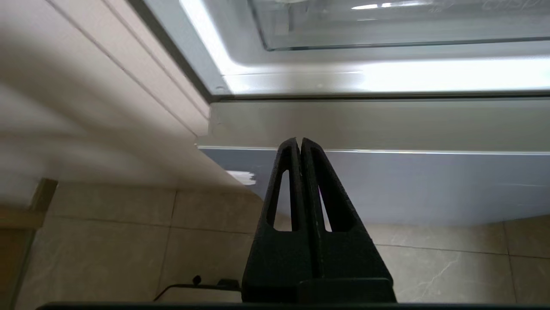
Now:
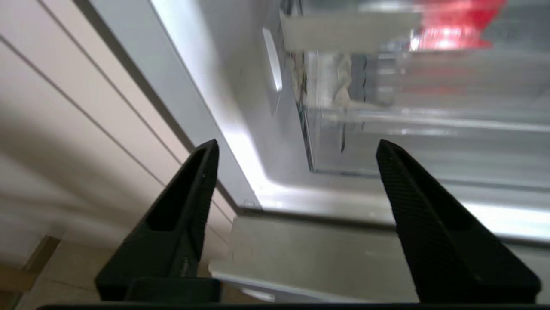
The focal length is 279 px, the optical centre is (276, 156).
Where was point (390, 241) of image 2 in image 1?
[336, 107]
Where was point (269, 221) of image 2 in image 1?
[241, 104]
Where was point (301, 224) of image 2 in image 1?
[267, 103]
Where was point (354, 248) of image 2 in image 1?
[309, 115]
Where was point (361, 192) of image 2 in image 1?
[308, 64]
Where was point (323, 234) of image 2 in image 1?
[285, 108]
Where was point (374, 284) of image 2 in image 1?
[324, 137]
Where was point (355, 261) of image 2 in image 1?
[310, 124]
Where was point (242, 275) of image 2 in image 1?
[224, 145]
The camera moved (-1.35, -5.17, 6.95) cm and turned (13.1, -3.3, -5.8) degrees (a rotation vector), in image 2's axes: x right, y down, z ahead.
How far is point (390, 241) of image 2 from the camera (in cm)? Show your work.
In image 1: (336, 107)
Lens distortion: small
Without the rotation = (336, 107) rotated by (-13.1, 3.3, 5.8) degrees = (354, 178)
Shift in y = 178 − 241 = -63 px
Pixels from centre = 178 − 156 = 22 px
Depth = (focal length × move down − pixels from centre × move ahead) ÷ shift = (279 × (-5.17) − 22 × 6.95) ÷ (-63) = (-1442.43 − 152.9) ÷ (-63) = -1595.33 ÷ (-63) = 25.3 cm
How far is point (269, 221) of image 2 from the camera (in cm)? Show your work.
In image 1: (241, 104)
Lens distortion: small
Without the rotation = (241, 104) rotated by (-13.1, 3.3, 5.8) degrees = (260, 166)
Shift in y = 166 − 221 = -55 px
Pixels from centre = 166 − 156 = 10 px
Depth = (focal length × move down − pixels from centre × move ahead) ÷ shift = (279 × (-5.17) − 10 × 6.95) ÷ (-55) = (-1442.43 − 69.5) ÷ (-55) = -1511.93 ÷ (-55) = 27.5 cm
